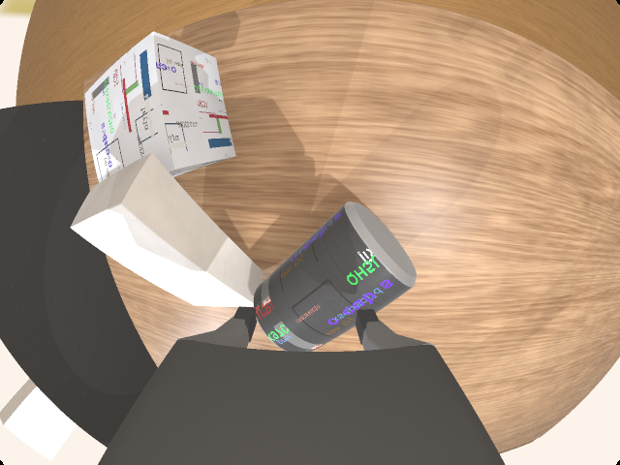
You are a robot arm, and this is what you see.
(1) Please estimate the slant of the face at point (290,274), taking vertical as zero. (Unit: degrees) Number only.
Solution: 31
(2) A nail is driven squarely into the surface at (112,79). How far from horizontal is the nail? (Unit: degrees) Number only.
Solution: 90
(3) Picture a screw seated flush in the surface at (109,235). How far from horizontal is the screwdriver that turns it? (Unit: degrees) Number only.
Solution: 54
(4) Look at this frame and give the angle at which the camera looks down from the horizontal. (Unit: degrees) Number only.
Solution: 66
